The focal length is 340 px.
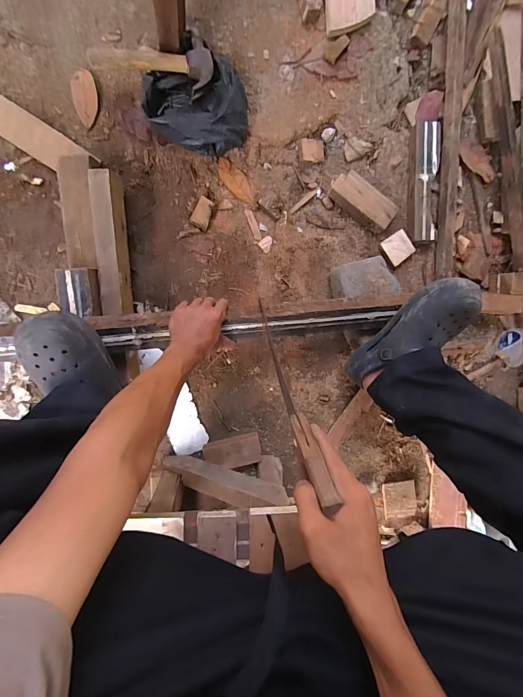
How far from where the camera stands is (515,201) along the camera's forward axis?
0.719 m

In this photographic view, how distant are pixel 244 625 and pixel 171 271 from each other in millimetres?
585

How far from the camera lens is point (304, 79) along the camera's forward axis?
0.691m

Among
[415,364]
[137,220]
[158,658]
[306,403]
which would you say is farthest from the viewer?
[306,403]

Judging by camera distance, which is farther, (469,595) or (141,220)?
(141,220)

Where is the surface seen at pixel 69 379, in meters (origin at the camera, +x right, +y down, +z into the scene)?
(-0.289, 0.046, 0.507)

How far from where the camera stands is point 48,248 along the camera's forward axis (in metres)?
0.655

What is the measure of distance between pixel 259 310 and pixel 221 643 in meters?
0.447

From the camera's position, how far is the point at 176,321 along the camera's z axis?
1.794ft

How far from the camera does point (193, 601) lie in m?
0.316

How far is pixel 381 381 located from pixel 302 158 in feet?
1.596

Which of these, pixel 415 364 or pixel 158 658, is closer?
pixel 158 658

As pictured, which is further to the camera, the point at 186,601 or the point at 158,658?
the point at 186,601

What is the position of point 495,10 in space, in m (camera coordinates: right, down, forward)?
(0.483, -0.699, 0.697)

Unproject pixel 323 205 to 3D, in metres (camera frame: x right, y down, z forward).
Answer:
(0.134, -0.311, 0.732)

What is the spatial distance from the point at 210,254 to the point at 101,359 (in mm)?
307

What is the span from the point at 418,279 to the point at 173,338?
0.556 metres

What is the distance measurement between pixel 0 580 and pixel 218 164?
2.352 feet

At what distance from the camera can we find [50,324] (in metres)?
0.472

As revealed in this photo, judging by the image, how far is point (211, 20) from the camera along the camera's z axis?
0.659 m

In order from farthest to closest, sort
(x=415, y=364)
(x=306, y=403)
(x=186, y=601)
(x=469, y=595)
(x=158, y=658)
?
(x=306, y=403) → (x=415, y=364) → (x=469, y=595) → (x=186, y=601) → (x=158, y=658)

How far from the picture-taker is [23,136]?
0.624m

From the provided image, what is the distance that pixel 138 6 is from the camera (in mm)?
634
